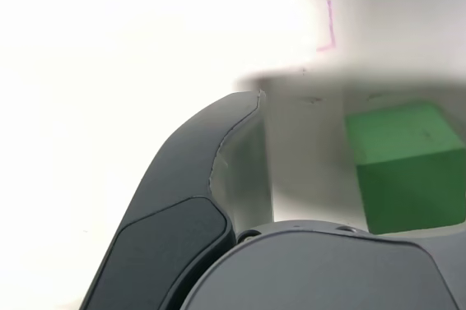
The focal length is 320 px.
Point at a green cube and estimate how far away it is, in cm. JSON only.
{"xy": [410, 157], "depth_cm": 11.1}
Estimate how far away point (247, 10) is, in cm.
13.7
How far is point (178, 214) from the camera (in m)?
0.071
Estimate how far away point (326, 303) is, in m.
0.050
